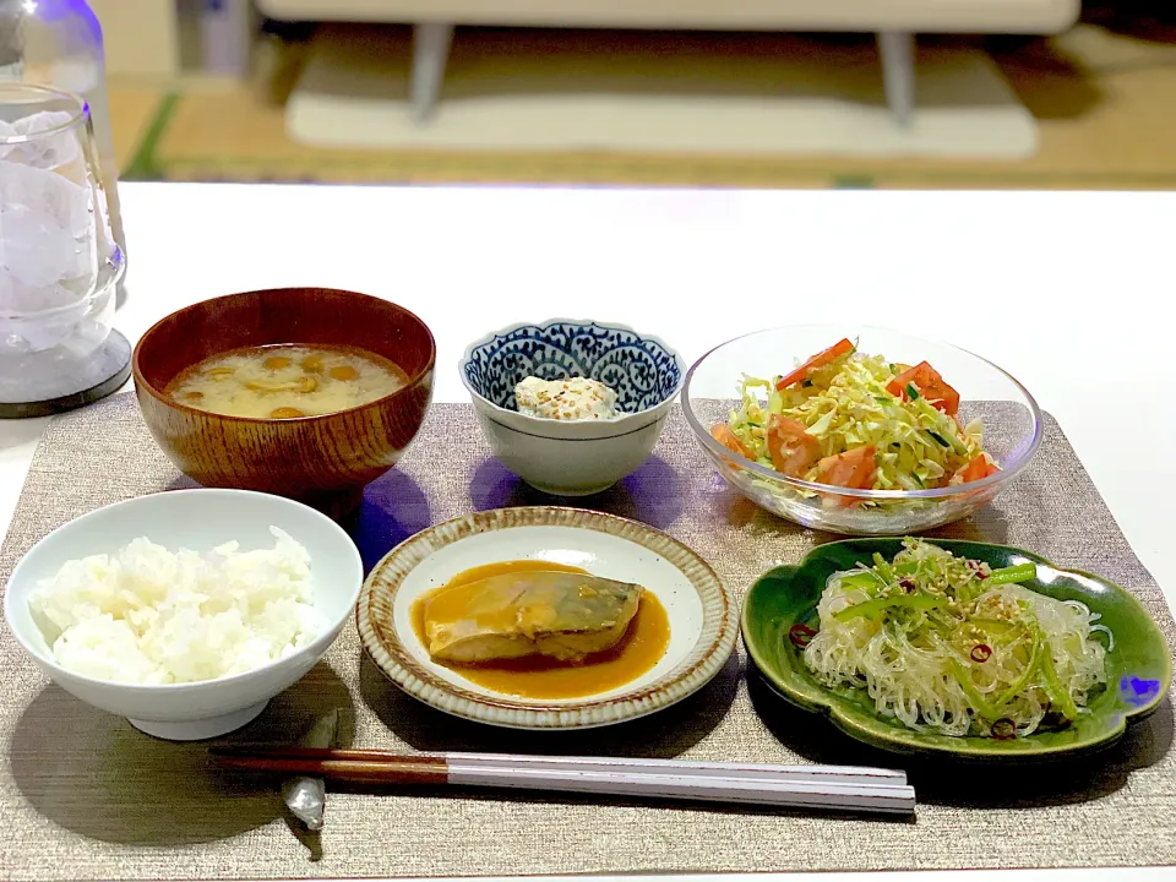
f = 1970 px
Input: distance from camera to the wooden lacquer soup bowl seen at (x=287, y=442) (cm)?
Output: ~71.2 cm
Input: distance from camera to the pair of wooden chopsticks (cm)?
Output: ~64.3 cm
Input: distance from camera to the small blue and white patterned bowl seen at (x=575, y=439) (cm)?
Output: ~76.5 cm
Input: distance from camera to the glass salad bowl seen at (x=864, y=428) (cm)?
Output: ~78.9 cm
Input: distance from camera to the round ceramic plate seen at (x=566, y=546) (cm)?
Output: ~74.8 cm
